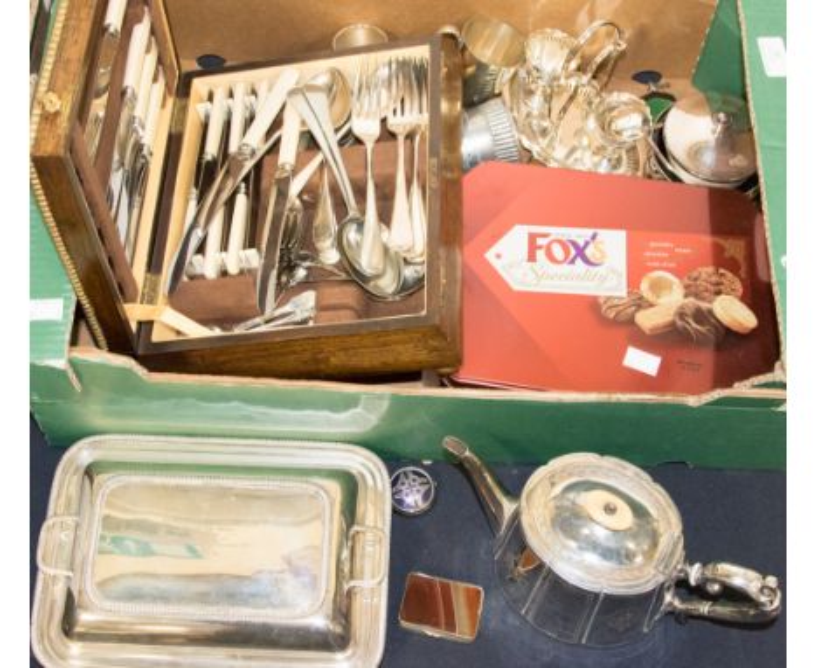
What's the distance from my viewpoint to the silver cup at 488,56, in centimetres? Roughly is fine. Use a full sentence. Seen from the camera, the silver cup at 488,56 lies at a depth of 138 cm.
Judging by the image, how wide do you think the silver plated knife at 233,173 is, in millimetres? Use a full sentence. The silver plated knife at 233,173 measures 19 mm across.
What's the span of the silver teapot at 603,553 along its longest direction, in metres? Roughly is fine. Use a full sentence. The object referred to as the silver teapot at 603,553 is roughly 0.28 m long.
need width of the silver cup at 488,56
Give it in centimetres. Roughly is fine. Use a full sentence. The width across the silver cup at 488,56 works out to 6 cm.
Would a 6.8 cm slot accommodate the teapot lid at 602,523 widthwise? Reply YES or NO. NO
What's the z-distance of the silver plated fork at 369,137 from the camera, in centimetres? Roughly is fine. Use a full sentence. The silver plated fork at 369,137 lies at roughly 129 cm from the camera.
